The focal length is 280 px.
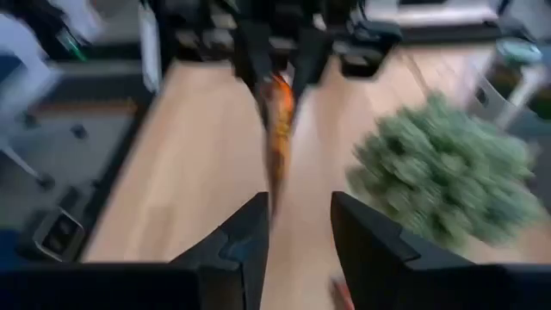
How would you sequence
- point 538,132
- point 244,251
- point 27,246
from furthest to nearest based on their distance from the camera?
1. point 538,132
2. point 27,246
3. point 244,251

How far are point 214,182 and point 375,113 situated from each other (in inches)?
11.00

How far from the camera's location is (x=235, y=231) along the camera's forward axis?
7.1 cm

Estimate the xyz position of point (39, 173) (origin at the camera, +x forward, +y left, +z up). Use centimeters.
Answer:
(156.5, 134.0, -9.4)

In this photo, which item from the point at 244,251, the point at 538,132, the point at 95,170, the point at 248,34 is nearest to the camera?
the point at 244,251

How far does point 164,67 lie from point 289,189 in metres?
0.410

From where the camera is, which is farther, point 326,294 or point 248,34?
point 326,294

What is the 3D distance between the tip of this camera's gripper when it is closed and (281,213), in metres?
0.238

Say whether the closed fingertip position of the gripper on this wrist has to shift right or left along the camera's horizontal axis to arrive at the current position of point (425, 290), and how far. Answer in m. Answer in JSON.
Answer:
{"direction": "right", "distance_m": 0.017}

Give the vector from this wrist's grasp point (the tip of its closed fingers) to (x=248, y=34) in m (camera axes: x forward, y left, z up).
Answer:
(0.099, 0.031, 0.110)

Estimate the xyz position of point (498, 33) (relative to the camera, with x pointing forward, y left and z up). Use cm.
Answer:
(57.9, -46.4, 25.9)

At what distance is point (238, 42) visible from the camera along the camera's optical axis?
0.217 m

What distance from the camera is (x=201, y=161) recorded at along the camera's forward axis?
0.411 m

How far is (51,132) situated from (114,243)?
1.985 m

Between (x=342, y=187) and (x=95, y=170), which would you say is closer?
(x=342, y=187)

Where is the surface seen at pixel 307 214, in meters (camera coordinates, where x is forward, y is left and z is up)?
(0.338, -0.038, -0.070)

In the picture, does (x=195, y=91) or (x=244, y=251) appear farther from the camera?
(x=195, y=91)

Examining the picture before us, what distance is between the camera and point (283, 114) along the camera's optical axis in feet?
0.594

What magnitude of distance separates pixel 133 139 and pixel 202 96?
14.7cm

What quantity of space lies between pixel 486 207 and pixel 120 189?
1.368 ft

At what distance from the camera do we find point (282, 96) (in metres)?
0.183

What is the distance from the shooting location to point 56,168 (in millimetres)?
1588

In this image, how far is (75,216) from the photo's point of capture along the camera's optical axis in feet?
1.039

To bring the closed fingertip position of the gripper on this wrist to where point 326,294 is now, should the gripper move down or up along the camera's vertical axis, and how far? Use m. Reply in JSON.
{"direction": "down", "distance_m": 0.117}

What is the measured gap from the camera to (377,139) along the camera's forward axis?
0.251 meters

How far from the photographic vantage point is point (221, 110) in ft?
1.614

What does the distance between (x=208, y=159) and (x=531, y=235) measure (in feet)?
1.317
